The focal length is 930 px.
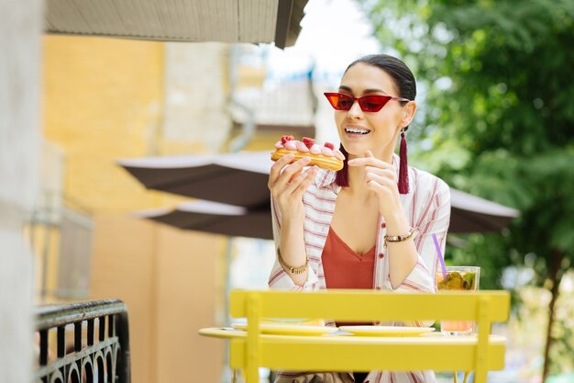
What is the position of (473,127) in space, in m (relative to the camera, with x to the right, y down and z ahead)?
(1.92, -0.66, 9.56)

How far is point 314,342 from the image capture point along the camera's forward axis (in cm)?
191

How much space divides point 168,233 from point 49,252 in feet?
4.67

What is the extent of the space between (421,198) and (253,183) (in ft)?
11.7

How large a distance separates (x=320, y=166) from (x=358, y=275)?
16.1 inches

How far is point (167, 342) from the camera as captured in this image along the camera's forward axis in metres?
11.1

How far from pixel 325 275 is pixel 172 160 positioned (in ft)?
12.7

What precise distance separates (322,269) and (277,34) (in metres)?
0.83

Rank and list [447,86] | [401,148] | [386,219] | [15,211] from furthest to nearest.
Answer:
1. [447,86]
2. [401,148]
3. [386,219]
4. [15,211]

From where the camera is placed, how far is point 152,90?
11.3m

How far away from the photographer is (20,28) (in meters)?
1.27

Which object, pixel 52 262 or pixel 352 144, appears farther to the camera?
pixel 52 262

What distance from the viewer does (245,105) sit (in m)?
11.9

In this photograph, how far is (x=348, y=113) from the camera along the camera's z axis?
313 centimetres

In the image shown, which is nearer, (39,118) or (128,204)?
(39,118)

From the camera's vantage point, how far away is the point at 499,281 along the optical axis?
9.90 m

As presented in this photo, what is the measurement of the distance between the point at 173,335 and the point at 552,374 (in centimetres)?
438

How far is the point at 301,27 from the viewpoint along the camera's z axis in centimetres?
320

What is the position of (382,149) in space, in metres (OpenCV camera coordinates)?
(0.34, -0.15, 3.24)

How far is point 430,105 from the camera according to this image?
972 cm

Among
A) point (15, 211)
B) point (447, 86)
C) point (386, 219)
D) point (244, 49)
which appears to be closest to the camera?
point (15, 211)

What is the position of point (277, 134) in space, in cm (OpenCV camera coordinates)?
(-15, -86, 1401)

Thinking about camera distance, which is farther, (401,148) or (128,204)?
(128,204)
